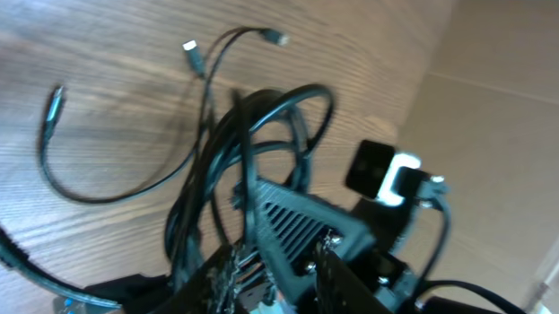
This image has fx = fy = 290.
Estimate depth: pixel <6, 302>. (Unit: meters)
about 0.281 m
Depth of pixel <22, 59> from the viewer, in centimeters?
about 21.9 cm
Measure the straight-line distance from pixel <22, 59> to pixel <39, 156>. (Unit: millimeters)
about 81 mm
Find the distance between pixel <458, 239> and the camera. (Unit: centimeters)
about 77.9 cm
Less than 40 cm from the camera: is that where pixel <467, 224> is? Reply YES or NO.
NO
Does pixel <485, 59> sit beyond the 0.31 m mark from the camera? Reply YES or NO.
YES
